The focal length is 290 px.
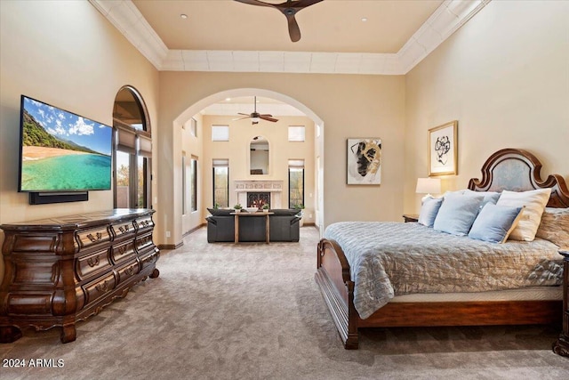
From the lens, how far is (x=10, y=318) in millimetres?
2277

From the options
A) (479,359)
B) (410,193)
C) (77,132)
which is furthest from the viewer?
(410,193)

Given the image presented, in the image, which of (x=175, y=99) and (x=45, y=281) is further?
(x=175, y=99)

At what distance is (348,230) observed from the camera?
3158 mm

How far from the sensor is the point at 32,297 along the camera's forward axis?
2277 millimetres

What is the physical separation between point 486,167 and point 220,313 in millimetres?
3491

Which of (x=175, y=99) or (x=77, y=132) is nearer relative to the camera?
(x=77, y=132)

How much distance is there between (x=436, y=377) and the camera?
1886mm

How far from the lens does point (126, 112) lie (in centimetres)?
471

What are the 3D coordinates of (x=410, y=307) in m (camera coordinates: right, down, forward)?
(1.00, 0.93, 2.28)

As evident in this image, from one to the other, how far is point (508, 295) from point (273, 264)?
310 centimetres

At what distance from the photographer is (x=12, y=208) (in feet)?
8.13

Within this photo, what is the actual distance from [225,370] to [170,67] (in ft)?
17.9

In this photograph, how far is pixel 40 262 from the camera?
2.32 metres

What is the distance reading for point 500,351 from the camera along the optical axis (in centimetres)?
218

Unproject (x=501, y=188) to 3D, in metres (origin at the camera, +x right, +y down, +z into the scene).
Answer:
(2.47, -0.02, 3.27)

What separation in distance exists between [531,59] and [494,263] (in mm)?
2230

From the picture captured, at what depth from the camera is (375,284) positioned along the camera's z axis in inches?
85.0

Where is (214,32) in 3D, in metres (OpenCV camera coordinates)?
(-1.17, -2.64, 4.82)

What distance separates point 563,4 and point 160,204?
616cm

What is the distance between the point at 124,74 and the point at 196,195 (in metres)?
4.98

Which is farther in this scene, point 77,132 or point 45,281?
point 77,132

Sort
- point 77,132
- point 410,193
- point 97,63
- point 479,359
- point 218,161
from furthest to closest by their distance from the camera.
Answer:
point 218,161, point 410,193, point 97,63, point 77,132, point 479,359
